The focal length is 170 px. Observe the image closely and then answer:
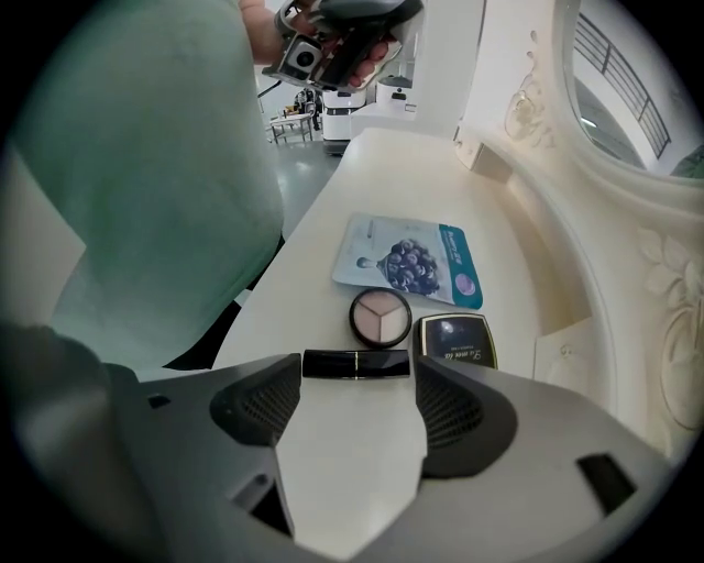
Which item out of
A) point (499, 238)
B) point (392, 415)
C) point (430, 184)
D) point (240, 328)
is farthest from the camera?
point (430, 184)

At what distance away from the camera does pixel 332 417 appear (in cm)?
10.6

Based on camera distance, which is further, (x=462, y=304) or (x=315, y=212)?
(x=315, y=212)

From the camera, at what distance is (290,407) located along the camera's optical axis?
2.95 inches

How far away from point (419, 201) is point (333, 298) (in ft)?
0.658

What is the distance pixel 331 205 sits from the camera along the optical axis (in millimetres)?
232

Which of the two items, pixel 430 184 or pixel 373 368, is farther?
pixel 430 184

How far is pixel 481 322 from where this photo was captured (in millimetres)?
122

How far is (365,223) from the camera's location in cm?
20.8

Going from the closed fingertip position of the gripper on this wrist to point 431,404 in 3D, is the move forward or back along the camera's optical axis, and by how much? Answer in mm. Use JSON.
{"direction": "back", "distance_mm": 40}

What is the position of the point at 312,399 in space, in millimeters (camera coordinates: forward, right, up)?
(113, -32, -100)

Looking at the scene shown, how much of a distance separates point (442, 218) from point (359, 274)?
15.7 cm

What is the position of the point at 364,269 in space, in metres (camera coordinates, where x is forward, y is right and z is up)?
(0.168, 0.012, 0.006)

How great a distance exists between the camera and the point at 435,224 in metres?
0.206

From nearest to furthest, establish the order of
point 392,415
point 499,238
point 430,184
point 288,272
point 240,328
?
point 392,415 → point 240,328 → point 288,272 → point 499,238 → point 430,184

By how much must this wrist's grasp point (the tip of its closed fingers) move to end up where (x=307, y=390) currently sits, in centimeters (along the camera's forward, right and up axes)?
(1.0, -3.0, -4.1)

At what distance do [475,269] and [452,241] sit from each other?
1.79 inches

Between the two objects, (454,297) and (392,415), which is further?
(454,297)

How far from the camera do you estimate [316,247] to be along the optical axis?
7.44 inches

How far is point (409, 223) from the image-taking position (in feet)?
0.680

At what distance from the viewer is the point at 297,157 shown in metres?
2.232

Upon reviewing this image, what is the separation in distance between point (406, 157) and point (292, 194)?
1.685 meters

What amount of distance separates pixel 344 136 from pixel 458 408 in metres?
2.549

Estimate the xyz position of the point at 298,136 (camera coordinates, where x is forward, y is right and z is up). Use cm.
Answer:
(268.3, -110.1, 281.4)

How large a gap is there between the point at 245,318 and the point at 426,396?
163 mm

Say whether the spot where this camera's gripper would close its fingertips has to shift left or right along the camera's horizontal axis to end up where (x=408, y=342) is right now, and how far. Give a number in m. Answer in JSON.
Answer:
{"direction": "right", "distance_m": 0.054}

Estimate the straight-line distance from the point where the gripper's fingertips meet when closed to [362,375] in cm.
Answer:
2.3
